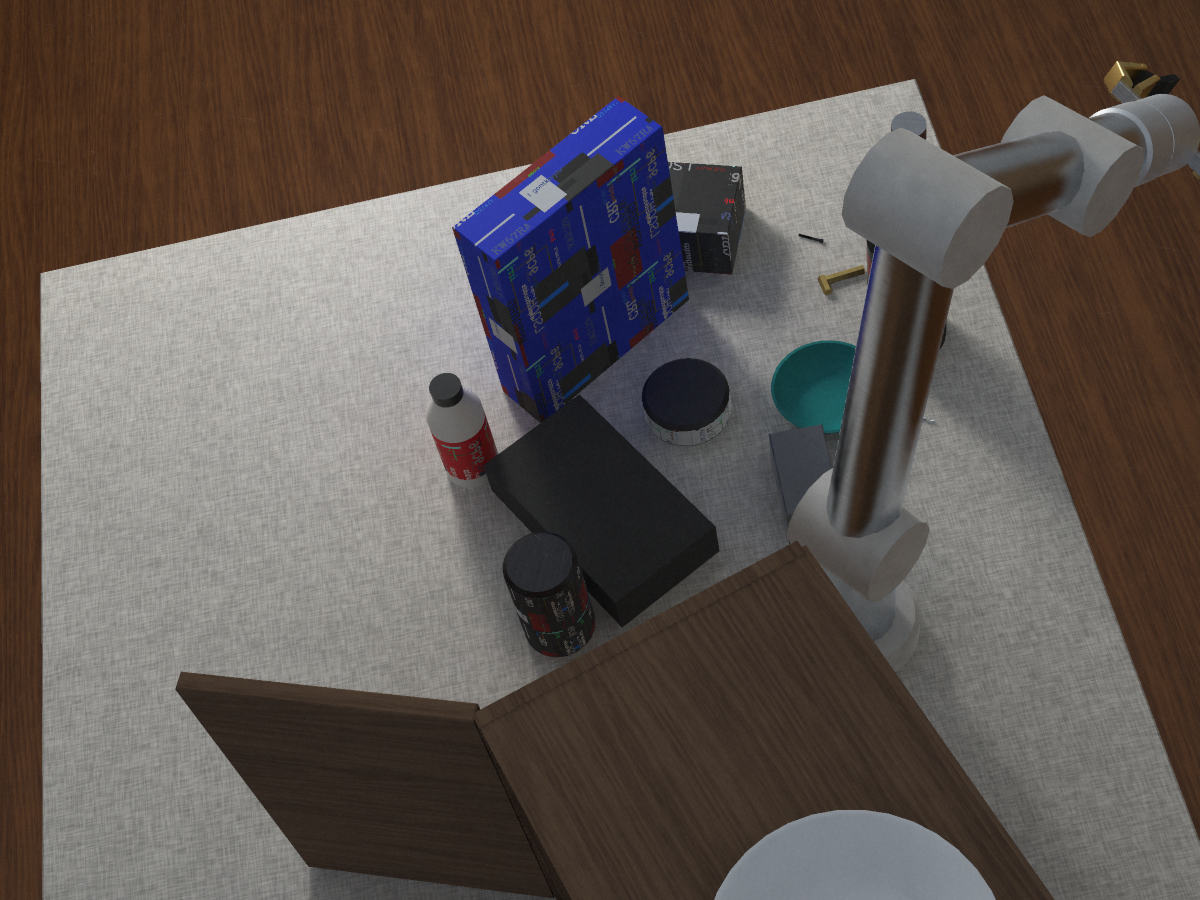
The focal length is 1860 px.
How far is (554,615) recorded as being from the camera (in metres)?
1.624

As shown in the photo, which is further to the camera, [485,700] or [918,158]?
[485,700]

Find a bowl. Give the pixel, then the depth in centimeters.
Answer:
(814, 384), 181.4 centimeters

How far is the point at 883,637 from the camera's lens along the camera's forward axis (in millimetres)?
1624

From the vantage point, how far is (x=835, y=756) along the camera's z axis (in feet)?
4.008

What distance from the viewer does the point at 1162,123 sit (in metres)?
1.481

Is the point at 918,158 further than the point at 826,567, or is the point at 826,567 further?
the point at 826,567

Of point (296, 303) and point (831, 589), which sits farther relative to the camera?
point (296, 303)

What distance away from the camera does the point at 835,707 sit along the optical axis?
48.83 inches

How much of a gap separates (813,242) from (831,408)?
209 millimetres

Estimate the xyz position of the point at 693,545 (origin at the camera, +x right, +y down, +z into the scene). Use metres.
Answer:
(0.085, 0.087, 1.689)

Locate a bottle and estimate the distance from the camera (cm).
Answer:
[460, 431], 172.7 cm

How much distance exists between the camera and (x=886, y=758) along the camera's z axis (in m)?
1.216

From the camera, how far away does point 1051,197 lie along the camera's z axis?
4.456ft

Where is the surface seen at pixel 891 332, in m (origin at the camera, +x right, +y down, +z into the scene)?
(0.207, -0.083, 1.319)

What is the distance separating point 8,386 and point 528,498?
1.649 m

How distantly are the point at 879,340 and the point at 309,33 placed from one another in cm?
235.6

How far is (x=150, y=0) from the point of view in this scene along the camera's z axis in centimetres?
356.4

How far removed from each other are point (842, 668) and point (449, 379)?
0.588 meters
